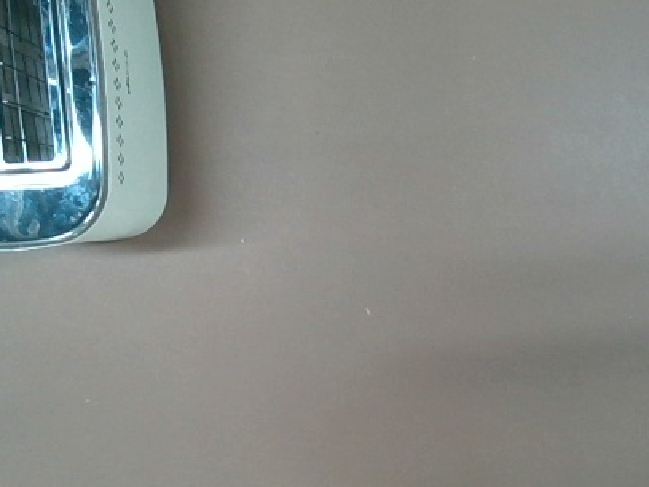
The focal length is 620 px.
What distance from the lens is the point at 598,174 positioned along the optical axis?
58.5 centimetres

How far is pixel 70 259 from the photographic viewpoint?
60.1cm

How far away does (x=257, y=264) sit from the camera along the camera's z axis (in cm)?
59.6

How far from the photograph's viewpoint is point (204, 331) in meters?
0.599

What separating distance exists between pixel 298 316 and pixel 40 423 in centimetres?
28.3

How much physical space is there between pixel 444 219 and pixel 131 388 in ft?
1.139

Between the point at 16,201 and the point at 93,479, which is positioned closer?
the point at 16,201

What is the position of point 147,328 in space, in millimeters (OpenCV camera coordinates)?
(-173, 83, 601)

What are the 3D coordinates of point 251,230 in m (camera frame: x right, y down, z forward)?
(-0.070, -0.011, 0.595)

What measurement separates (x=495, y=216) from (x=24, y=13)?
16.58 inches

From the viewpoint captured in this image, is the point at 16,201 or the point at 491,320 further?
the point at 491,320

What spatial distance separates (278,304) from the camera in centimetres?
59.6

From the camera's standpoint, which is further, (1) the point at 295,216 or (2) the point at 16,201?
(1) the point at 295,216

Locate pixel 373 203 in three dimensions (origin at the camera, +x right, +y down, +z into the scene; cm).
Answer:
(4.7, -3.7, 59.1)

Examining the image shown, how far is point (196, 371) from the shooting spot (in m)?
0.601

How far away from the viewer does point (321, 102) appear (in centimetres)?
59.0

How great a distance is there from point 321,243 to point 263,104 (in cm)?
13.9

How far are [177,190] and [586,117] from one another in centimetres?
38.9

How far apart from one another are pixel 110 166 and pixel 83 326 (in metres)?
0.233

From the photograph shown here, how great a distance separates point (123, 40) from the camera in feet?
1.553

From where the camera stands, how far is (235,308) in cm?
59.8
